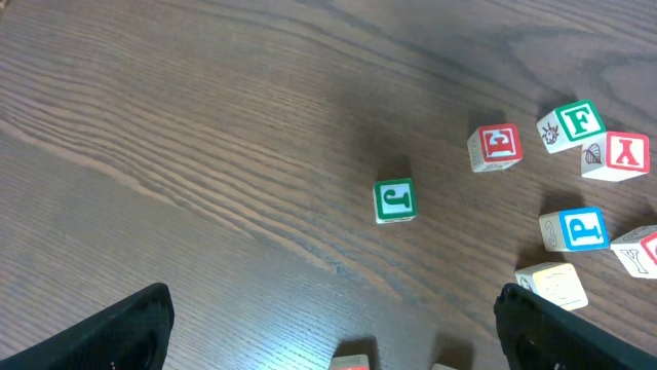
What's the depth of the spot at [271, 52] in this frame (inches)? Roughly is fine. 13
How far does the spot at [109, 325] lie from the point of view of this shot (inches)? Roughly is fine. 3
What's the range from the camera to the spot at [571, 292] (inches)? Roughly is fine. 9
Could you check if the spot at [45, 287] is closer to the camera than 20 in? yes
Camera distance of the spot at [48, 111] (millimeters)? 343
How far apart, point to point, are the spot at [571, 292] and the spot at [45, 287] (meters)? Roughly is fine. 0.44
